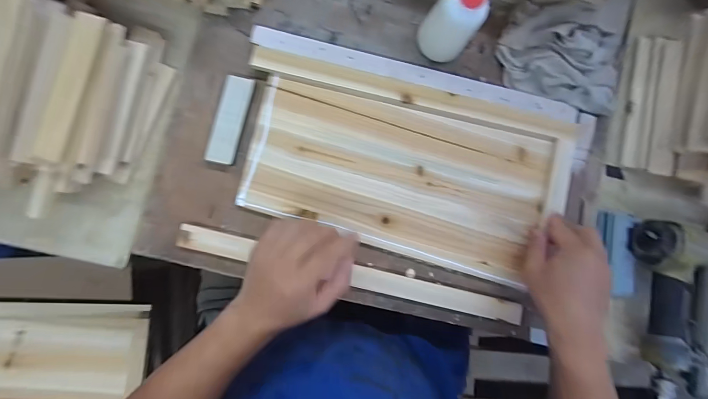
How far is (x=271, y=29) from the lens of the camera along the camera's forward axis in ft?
1.42

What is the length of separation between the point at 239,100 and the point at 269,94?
3.9cm

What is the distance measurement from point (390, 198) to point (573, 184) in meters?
0.26

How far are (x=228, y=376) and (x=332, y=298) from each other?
13.0 cm

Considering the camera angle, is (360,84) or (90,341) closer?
(360,84)

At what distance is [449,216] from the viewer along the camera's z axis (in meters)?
0.46

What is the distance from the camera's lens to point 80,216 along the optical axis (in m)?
0.42

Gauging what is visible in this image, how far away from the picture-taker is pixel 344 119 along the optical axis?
45.6 cm

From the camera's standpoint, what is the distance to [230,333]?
0.35 m

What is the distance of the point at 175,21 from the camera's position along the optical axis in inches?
17.41

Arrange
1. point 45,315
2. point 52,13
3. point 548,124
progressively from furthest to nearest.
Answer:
point 45,315 > point 548,124 > point 52,13

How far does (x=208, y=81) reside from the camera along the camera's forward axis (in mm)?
437

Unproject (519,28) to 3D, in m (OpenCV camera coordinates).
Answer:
(0.227, -0.234, 0.469)

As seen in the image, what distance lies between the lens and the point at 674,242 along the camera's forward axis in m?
0.44

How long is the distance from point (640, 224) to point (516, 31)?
0.32 meters

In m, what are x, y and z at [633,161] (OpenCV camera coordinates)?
(0.411, -0.056, 0.503)

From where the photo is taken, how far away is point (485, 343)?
1058mm

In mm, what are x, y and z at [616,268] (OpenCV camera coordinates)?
(387, 102, 505)

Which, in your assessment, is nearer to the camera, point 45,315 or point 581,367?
point 581,367

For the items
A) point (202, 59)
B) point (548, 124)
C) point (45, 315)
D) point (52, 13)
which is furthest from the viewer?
point (45, 315)

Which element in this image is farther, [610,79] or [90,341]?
[90,341]

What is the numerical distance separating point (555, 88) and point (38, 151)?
629mm

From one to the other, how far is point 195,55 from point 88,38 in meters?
0.11
